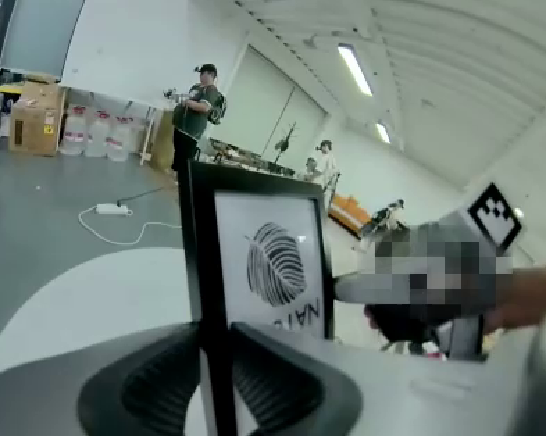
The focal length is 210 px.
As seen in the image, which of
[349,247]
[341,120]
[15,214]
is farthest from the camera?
[341,120]

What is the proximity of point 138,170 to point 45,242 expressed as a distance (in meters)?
1.552

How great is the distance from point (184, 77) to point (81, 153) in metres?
1.813

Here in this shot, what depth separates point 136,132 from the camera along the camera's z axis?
7.084 ft

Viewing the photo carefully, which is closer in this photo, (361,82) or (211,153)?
(361,82)

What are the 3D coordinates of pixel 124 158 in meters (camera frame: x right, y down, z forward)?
(-1.746, -0.741, 2.039)

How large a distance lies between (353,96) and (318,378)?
210.59 inches

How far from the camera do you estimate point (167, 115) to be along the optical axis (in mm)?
2581

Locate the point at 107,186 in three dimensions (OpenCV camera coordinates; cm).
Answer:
(-142.5, -28.8, 144.5)

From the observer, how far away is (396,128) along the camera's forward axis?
447.9 centimetres

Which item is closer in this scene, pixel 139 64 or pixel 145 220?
pixel 145 220

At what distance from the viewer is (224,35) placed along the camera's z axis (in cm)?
252.3

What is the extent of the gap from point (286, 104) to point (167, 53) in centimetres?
292.0

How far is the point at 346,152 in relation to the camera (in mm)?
6278

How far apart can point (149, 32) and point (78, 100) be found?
127.2 centimetres

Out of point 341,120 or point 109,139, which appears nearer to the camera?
point 109,139

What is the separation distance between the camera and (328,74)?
382.4 cm

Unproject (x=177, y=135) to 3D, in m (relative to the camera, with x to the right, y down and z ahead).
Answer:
(-1.248, -1.148, 2.514)

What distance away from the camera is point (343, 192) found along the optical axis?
642.1 centimetres

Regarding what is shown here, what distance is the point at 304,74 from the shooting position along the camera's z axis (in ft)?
13.364

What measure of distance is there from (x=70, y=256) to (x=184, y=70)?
9.525 ft

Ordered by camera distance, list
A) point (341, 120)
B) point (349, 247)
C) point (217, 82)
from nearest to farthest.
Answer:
point (217, 82) < point (349, 247) < point (341, 120)

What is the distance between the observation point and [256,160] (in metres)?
4.760
